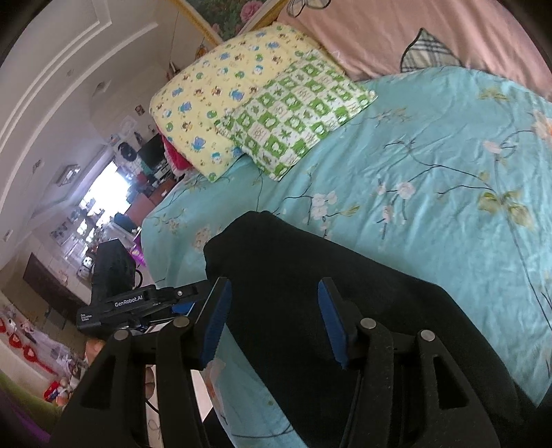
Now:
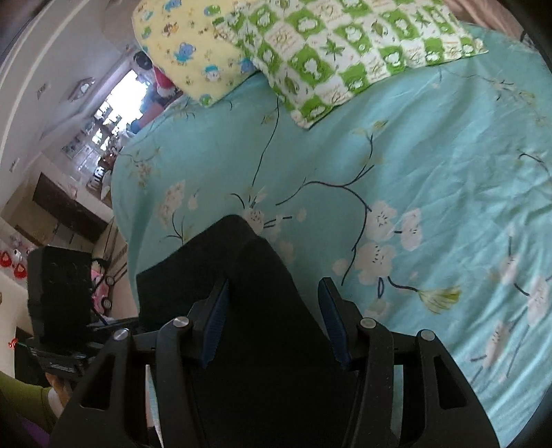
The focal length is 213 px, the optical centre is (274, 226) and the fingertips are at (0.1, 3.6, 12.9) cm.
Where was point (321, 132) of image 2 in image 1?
[286, 180]
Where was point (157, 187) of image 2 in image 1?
[186, 233]
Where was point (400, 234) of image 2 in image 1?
[327, 201]
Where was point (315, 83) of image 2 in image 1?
[279, 156]
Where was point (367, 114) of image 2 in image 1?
[307, 163]
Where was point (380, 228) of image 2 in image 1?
[318, 202]
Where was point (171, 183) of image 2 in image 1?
[198, 228]
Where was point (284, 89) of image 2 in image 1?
[263, 163]
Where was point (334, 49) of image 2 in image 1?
[285, 134]
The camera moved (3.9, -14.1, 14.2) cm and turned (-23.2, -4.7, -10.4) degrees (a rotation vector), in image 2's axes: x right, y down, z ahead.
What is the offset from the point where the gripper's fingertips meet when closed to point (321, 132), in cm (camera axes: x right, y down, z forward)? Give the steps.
Match in image 1: (286, 180)
Lens distortion: too large to triangulate
Estimated depth ≈ 19.0 cm
Right of the camera ≈ 4.6 cm
Down from the camera ≈ -9.3 cm
Offset = (right, down, depth) - fingertips = (4.6, -9.3, 19.0) - (0.1, 3.6, 12.9) = (4.5, -12.9, 6.1) cm
Is that point where the fingertips would close? no
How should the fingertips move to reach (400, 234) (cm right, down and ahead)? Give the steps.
Match in image 1: (327, 201)
Lens distortion: large, but it has little effect on this depth
Corrected for the turn = (327, 201) rotated by (23.2, 4.7, 10.4) degrees = (368, 116)
Parallax in y = 116 - 234 = -118 px
Pixels from centre = 116 - 226 = -110 px
Depth = (focal length × move down - pixels from centre × move ahead) / parallax = (213 × (-14.1) - (-110) × 14.2) / (-118) = (-3003.3 - (-1562)) / (-118) = -1441.3 / (-118) = 12.2 cm
Right of the camera ≈ 8.3 cm
Down from the camera ≈ 0.5 cm
Offset = (right, down, depth) - fingertips = (8.3, 0.5, 12.2) - (0.1, 3.6, 12.9) = (8.2, -3.1, -0.7) cm
Is that point where the fingertips would close? no
